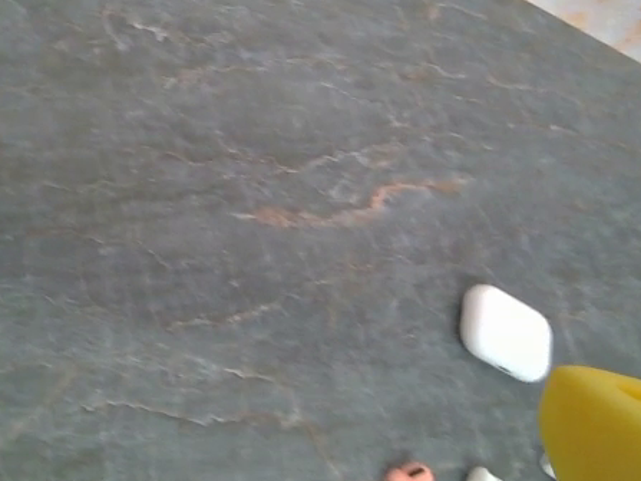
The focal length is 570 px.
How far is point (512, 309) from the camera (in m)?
0.329
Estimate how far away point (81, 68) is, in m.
0.292
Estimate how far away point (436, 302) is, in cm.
33.2
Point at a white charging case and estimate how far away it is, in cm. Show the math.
Pixel: (505, 332)
Opposite edges: (462, 308), (552, 359)
Size in pixels = √((552 − 462)² + (359 − 308)²) = 103 px
Real size ≈ 6.2 cm
Depth = focal length × real size ÷ size in pixels = 570 × 6.2 ÷ 103 = 34.3 cm
